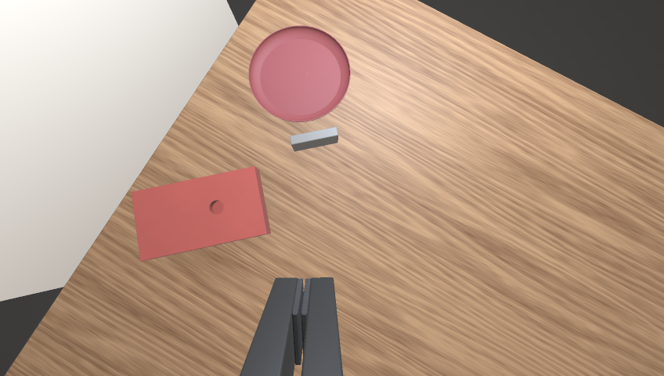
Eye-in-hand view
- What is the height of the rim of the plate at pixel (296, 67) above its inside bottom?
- roughly 0.5 in
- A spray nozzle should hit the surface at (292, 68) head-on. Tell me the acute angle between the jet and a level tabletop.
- roughly 90°
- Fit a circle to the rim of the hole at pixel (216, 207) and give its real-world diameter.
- roughly 0.8 in
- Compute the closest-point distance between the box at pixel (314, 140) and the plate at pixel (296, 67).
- roughly 1.0 in
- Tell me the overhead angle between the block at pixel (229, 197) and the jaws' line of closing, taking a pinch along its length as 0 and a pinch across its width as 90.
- roughly 12°
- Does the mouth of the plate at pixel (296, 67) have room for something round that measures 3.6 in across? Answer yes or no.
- yes
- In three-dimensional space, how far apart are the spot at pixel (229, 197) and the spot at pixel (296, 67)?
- roughly 9.3 in
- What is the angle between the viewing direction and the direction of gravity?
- roughly 7°
